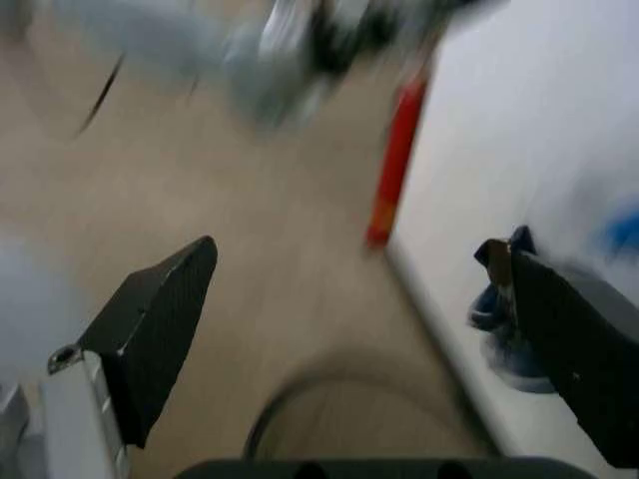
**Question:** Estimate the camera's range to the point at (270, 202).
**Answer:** approx. 1.240 m

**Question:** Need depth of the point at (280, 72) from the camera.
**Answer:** approx. 0.357 m

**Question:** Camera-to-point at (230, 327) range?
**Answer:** approx. 0.725 m

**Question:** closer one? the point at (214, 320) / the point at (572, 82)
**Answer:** the point at (572, 82)

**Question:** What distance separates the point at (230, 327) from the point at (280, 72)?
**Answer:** approx. 0.490 m

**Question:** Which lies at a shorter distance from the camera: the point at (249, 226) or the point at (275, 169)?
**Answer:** the point at (249, 226)

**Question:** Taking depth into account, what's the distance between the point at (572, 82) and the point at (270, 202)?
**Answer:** approx. 0.937 m

